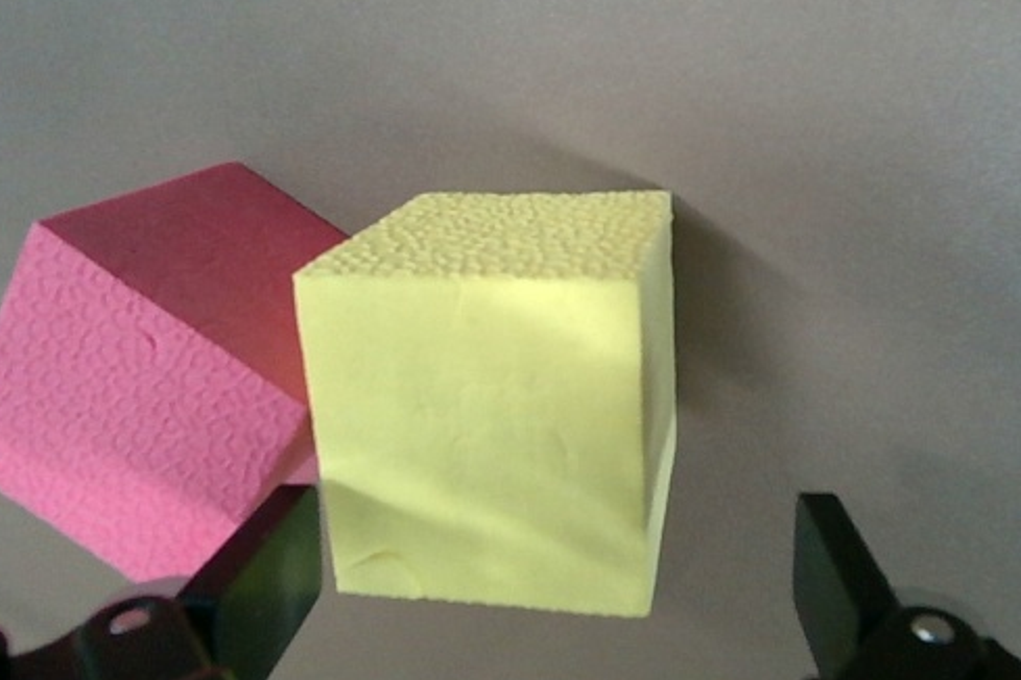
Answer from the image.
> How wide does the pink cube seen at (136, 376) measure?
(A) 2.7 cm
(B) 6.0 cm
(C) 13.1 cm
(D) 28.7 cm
B
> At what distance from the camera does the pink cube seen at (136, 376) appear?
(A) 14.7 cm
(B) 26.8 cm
A
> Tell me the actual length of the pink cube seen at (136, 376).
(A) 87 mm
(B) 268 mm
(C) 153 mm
A
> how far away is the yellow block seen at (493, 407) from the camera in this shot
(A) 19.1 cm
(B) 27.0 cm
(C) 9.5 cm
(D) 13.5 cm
D
